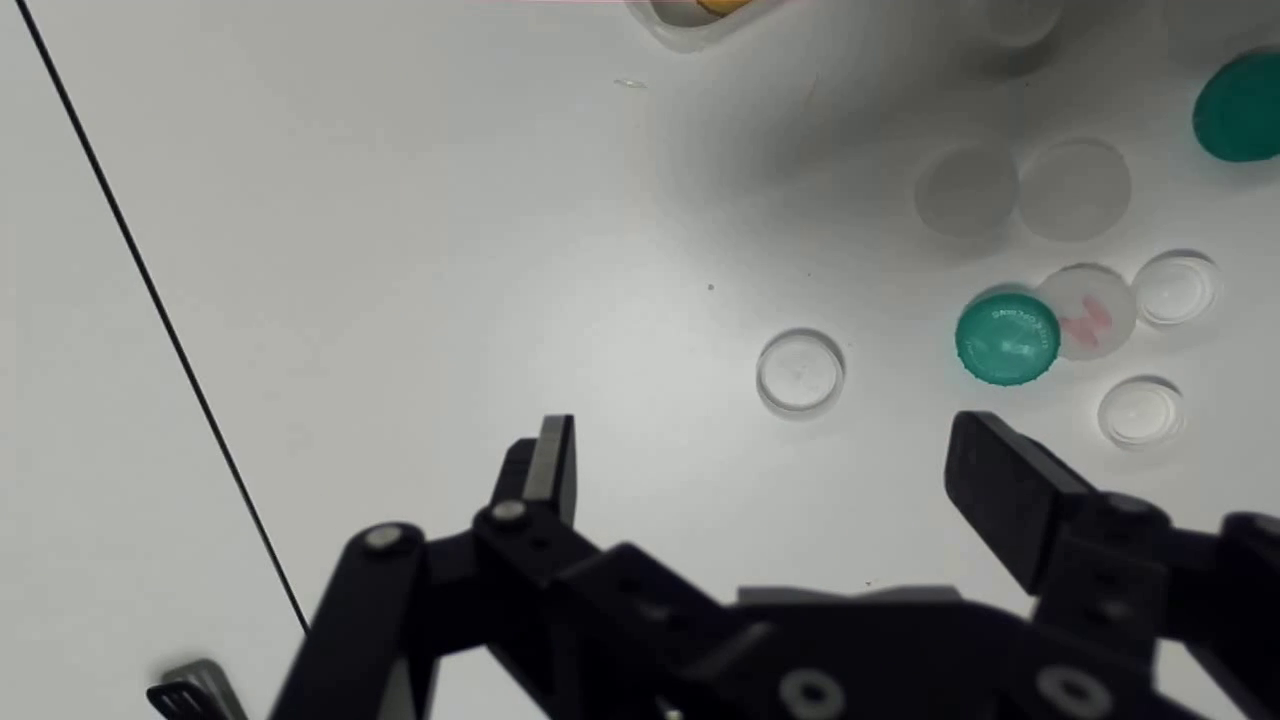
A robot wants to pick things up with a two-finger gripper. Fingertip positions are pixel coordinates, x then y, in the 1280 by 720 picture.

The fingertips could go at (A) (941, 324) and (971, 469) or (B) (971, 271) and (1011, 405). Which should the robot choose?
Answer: B

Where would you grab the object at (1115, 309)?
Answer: [[1011, 409], [1032, 254]]

